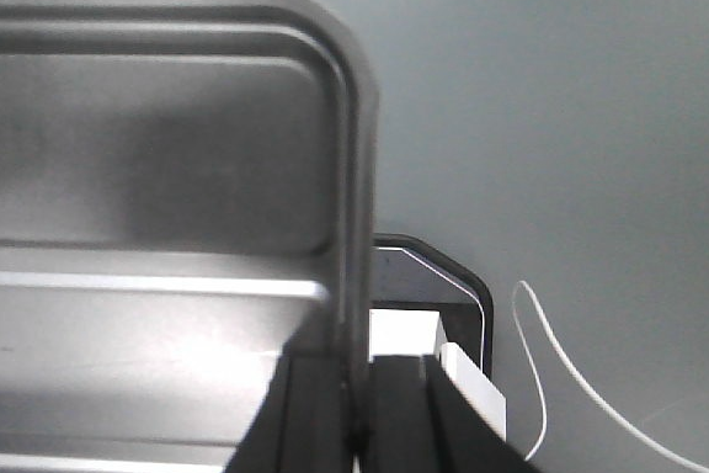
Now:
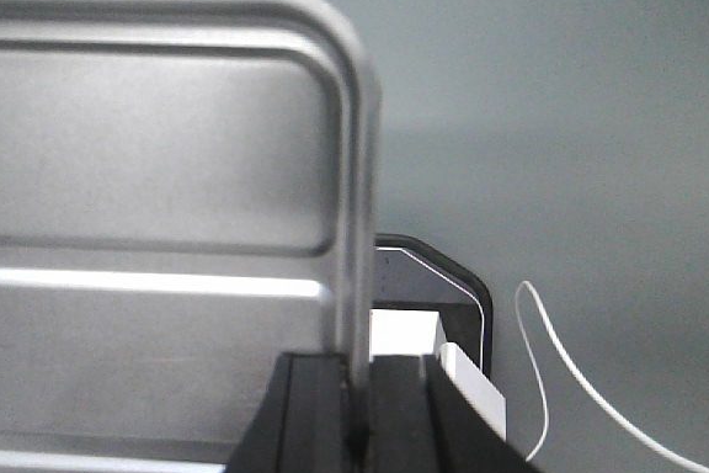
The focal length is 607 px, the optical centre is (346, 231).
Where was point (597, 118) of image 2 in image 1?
[597, 118]
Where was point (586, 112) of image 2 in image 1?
[586, 112]
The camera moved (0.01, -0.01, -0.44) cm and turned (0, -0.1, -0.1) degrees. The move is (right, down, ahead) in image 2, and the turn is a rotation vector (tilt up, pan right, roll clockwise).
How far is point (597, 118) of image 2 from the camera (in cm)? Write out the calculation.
Match in image 1: (597, 118)
Lens distortion: small
With the camera's turn undone = (597, 118) rotated by (0, 0.1, 0.1) degrees = (598, 118)
Shift in x = 598 - 597 = 1 px, too small to triangulate
Estimated depth ~ 89.6 cm
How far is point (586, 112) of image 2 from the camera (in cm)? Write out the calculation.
Match in image 1: (586, 112)
Lens distortion: small
With the camera's turn undone = (586, 112) rotated by (0, 0.1, 0.1) degrees = (587, 112)
Shift in x = 587 - 586 = 1 px, too small to triangulate
Estimated depth ~ 89.7 cm
